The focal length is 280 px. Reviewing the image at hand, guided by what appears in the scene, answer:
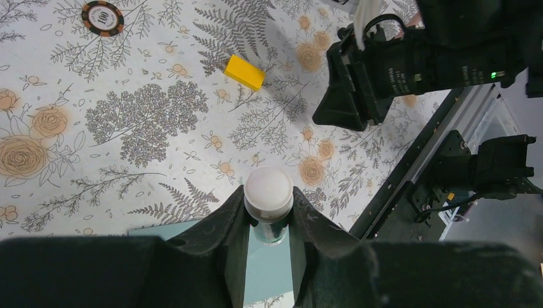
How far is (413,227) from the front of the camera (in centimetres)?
46.7

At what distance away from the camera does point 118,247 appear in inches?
1.31

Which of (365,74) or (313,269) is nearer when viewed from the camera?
(313,269)

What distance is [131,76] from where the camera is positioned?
0.307 meters

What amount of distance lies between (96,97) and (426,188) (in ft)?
1.688

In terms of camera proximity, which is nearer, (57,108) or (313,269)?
(313,269)

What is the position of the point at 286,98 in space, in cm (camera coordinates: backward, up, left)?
(-39.2, 8.3, -2.0)

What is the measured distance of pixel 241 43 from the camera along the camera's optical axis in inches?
14.61

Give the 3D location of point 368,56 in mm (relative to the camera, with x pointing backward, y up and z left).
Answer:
(-266, 98, -93)

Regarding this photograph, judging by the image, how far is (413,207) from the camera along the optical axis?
472 mm

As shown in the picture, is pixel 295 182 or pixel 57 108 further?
pixel 295 182

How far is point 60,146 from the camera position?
0.890ft

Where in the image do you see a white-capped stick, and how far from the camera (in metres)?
(269, 188), 0.097 metres

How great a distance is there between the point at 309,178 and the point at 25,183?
316mm

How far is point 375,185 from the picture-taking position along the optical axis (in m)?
0.447

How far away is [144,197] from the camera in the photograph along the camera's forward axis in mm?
299

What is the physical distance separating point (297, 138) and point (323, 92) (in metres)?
0.089

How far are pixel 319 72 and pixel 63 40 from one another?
0.321 meters
